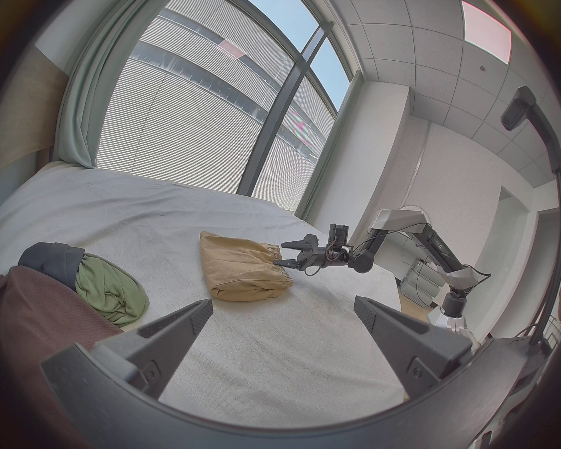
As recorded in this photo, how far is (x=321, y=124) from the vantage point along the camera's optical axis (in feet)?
6.086

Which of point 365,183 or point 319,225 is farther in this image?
point 319,225

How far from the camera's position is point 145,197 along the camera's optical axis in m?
0.499

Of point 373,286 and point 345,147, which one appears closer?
point 373,286

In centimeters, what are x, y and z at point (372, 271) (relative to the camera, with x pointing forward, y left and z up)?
(83.7, -57.5, -29.0)

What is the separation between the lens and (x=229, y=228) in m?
0.610

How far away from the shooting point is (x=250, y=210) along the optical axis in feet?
3.345

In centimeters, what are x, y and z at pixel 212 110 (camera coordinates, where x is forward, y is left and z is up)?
(95.8, 53.7, 89.6)

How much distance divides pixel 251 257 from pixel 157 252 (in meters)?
0.235

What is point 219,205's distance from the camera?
84.8 cm

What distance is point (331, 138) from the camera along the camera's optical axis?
6.232 feet

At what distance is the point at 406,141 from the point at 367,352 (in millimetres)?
3245

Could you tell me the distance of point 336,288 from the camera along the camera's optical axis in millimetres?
502

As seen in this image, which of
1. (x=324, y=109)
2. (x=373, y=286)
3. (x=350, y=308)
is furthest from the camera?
(x=324, y=109)

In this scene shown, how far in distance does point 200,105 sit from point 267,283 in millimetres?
1290

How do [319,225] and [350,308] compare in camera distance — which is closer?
[350,308]

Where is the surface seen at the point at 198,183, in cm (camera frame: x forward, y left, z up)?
(119.5, 70.6, 35.6)

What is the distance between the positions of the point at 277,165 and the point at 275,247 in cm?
139.2

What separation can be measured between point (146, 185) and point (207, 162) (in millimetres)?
630

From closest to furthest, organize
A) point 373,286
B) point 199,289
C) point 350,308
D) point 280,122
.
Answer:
point 199,289, point 350,308, point 373,286, point 280,122

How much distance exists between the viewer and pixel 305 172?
2.070 metres

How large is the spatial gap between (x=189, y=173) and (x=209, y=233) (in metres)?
0.938

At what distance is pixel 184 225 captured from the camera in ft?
1.541
